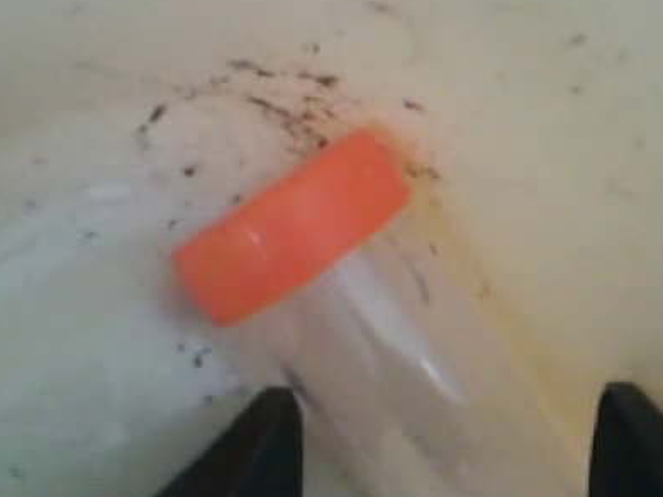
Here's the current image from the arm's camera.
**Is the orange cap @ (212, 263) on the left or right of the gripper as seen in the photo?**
The orange cap @ (212, 263) is positioned to the gripper's left.

